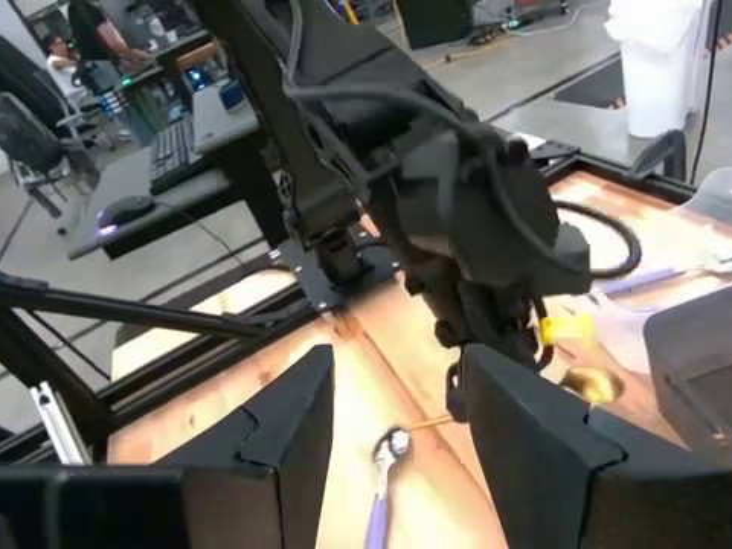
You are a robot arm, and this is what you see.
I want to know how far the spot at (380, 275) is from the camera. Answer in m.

Roughly 0.642 meters.

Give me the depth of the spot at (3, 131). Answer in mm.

Depth: 3447 millimeters.

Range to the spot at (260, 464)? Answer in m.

Roughly 0.057 meters.

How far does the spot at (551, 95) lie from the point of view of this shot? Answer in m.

It's about 2.990 meters away.

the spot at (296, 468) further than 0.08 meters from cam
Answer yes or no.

no

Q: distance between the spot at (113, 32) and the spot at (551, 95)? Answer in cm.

I get 298.9 centimeters.

